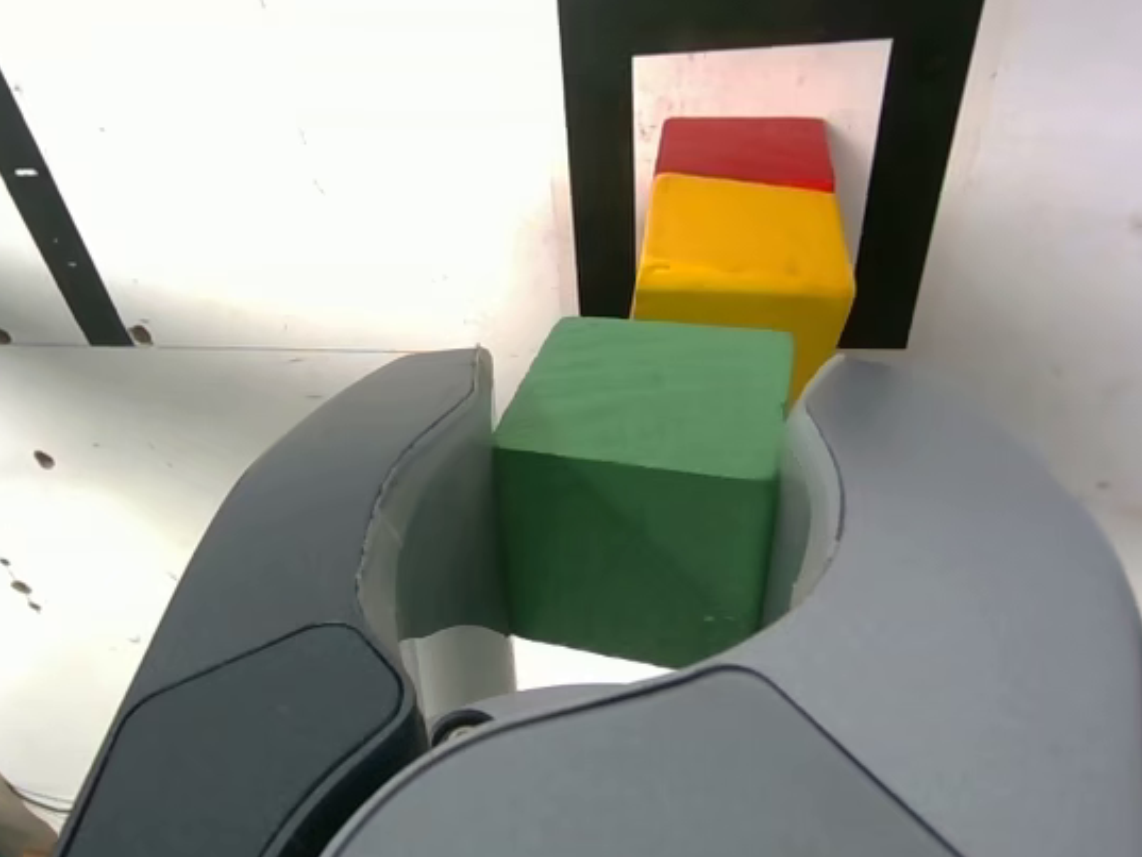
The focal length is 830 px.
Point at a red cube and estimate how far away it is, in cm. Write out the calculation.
Pixel: (745, 147)
Opposite edges: (663, 137), (830, 156)
Size in the image = √((830 − 663)² + (156 − 137)²) = 168 px
Physical size ≈ 4.0 cm
Depth = focal length × physical size ÷ size in the image = 830 × 4.0 ÷ 168 = 19.8 cm
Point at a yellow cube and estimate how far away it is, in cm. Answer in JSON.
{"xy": [745, 266], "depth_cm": 15.8}
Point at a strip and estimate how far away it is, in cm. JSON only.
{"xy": [1, 137], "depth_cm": 26.4}
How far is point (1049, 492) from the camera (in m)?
0.075
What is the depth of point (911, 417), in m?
0.086
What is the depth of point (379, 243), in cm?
26.1
